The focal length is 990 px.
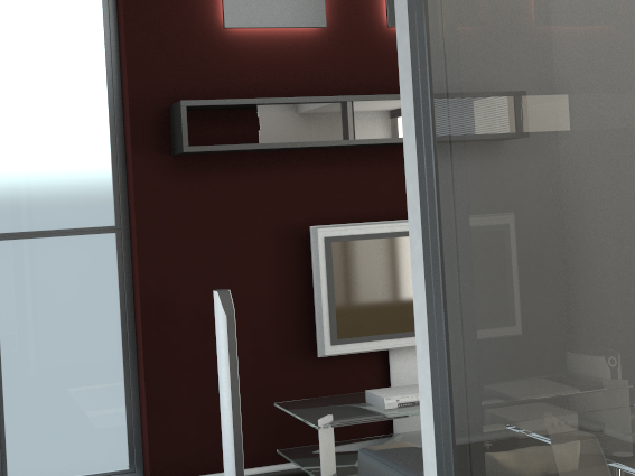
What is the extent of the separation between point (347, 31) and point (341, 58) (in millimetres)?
183

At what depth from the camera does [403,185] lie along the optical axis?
654 cm

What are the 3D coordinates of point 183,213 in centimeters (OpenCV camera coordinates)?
(-82, -15, 601)

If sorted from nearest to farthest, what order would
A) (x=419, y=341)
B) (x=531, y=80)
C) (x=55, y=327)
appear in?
(x=531, y=80) < (x=419, y=341) < (x=55, y=327)

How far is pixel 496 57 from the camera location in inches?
59.9

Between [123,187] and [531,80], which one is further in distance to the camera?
[123,187]

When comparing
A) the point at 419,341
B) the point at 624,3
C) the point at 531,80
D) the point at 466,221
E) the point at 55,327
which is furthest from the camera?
the point at 55,327

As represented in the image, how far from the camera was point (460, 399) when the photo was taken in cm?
171

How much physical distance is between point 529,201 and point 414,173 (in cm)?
35

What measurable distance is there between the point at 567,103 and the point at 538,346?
36 cm

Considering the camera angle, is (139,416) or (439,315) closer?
(439,315)

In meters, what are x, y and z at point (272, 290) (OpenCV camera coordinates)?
(-0.28, 0.33, 6.23)

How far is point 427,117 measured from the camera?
5.69ft

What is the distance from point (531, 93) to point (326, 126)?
4606 mm

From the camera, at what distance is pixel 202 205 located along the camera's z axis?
19.8ft

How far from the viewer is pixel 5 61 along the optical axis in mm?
5811

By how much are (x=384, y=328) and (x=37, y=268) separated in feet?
7.13

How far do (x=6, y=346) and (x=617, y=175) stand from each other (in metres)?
5.13

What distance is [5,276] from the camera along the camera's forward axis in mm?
5838

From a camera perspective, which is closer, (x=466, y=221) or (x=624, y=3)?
(x=624, y=3)

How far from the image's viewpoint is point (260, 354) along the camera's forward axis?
621cm

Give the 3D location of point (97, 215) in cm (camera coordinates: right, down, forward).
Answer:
(-135, -14, 603)

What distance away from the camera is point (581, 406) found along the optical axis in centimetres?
140
